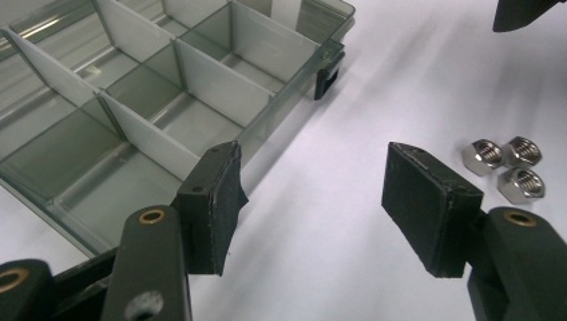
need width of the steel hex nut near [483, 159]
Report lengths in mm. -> 24mm.
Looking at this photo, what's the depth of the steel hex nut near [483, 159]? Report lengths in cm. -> 18.5cm.
